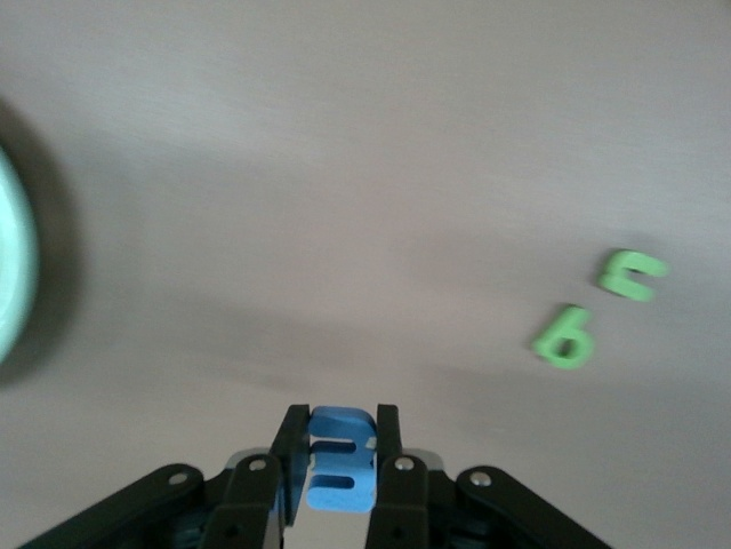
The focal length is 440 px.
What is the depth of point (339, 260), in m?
0.24
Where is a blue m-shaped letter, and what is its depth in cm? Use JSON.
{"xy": [340, 460], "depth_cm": 15.1}
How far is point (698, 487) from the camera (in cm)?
25.5
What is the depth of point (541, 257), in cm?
23.5
